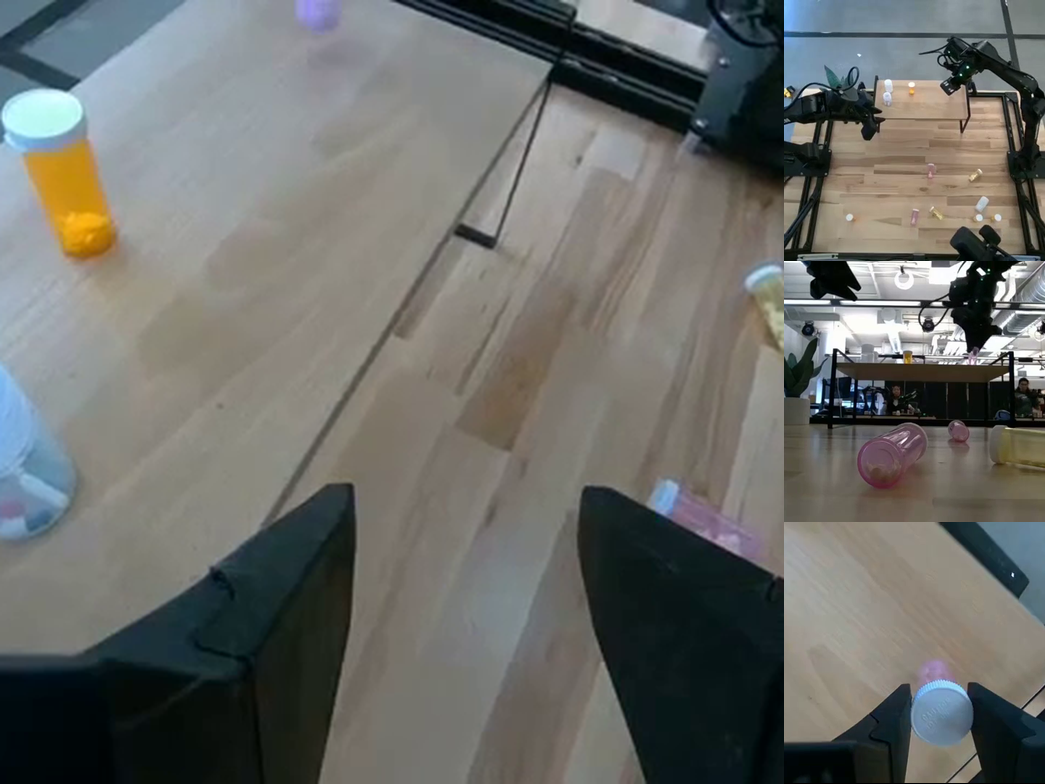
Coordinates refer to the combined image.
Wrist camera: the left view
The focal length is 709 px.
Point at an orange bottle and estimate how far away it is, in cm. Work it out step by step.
Location: (59, 173)
Endpoints: (36, 90), (78, 256)
Span in the image = sqrt((78 - 36)^2 + (256 - 90)^2) = 171 px
True span: about 6.4 cm
Distance = focal length * true span / span in the image = 709 * 6.4 / 171 = 26.5 cm
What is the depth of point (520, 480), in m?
0.427
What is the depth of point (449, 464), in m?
0.426
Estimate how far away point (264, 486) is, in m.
0.246
